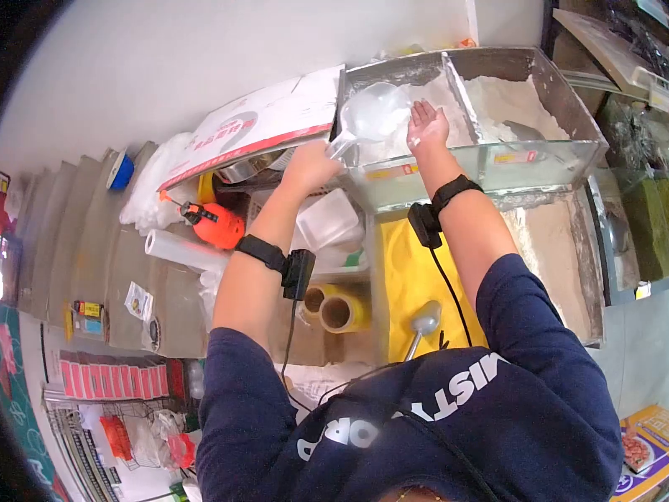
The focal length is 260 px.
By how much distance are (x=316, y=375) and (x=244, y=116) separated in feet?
3.907

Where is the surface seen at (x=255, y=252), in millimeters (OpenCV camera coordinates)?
(-96, 1, 301)

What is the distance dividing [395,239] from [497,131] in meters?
0.414

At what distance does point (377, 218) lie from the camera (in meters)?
0.681

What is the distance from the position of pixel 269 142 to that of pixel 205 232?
451 millimetres

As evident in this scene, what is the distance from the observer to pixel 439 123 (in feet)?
1.178

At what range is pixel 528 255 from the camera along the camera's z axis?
563 mm

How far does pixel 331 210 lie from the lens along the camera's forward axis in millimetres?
813

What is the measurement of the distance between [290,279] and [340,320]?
304 mm

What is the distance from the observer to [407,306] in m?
0.635

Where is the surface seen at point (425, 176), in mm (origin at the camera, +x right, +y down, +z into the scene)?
(132, -113, 354)

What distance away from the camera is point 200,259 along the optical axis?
873 mm

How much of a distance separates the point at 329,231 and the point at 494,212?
0.595 meters

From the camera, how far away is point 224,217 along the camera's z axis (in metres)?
0.853

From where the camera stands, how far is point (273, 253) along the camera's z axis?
0.303 metres

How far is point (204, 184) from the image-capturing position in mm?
775

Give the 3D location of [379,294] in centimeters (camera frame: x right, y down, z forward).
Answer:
(11.1, 10.9, 62.8)
